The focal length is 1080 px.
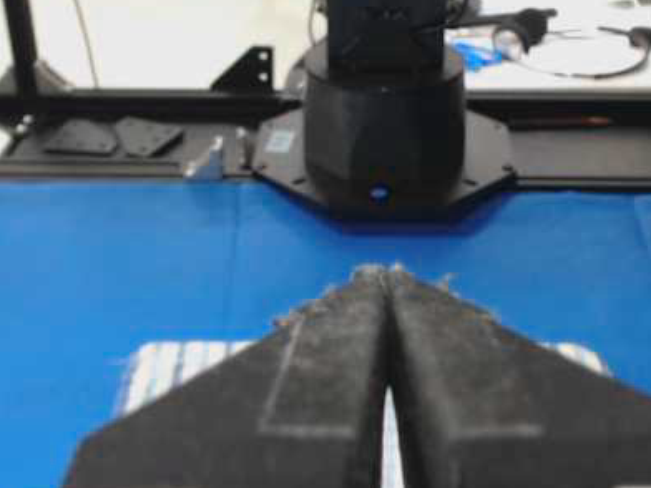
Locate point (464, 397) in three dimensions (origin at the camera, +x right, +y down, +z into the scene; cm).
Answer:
(1.4, 1.5, 10.7)

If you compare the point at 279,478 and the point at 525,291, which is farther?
the point at 525,291

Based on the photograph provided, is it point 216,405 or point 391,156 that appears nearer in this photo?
point 216,405

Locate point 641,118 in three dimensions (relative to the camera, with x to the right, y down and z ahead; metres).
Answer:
(0.268, -0.106, 0.908)

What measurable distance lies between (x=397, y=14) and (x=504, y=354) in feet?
2.06

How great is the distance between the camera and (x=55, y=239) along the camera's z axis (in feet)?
2.53

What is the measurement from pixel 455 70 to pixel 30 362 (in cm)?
35.0

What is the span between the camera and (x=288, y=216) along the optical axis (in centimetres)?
78.3

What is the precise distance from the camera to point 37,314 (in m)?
0.69

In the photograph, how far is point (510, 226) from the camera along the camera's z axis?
2.498 feet

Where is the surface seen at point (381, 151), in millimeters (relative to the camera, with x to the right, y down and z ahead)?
(39, -65, 761)

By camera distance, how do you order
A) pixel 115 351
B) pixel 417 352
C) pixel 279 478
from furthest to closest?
pixel 115 351
pixel 417 352
pixel 279 478

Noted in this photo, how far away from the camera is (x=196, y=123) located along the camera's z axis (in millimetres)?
929

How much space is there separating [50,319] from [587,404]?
2.017 feet

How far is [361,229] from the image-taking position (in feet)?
2.51

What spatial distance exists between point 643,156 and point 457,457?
0.80m

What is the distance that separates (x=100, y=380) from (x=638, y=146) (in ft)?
1.57

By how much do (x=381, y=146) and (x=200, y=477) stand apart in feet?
2.22

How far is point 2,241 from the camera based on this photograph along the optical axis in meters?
0.77

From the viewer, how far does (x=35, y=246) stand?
76.3 centimetres

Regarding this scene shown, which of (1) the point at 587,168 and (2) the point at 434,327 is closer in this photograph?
(2) the point at 434,327

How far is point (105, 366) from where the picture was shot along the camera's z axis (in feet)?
2.11

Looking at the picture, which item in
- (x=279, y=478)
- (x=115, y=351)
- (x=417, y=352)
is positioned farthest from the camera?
(x=115, y=351)
